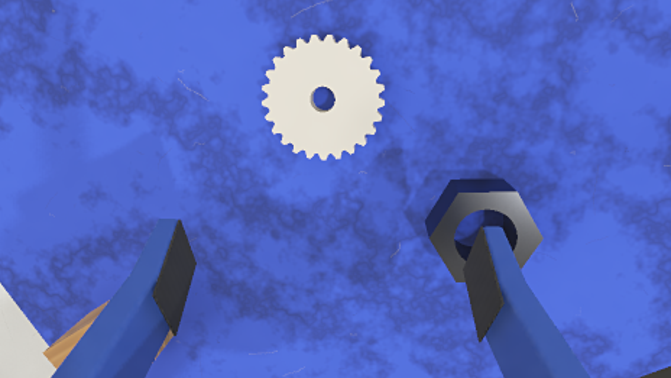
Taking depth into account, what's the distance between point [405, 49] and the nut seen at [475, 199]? 6.6 cm
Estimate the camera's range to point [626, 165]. 18.0 cm
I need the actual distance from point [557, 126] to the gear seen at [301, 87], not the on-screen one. 10.7 cm
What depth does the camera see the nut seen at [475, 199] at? 17.0 cm
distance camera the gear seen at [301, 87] 17.7 cm
